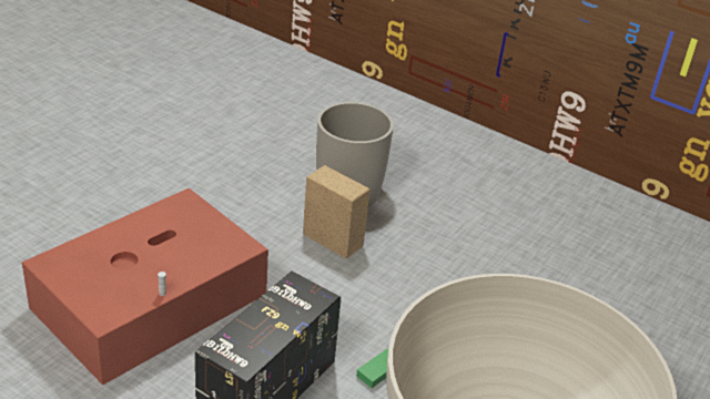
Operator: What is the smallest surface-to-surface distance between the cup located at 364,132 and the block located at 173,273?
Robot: 11.0 cm.
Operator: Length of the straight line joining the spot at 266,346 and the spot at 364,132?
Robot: 29.2 cm.
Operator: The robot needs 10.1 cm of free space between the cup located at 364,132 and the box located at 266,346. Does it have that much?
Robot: Yes.
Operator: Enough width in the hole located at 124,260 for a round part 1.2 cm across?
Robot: Yes.
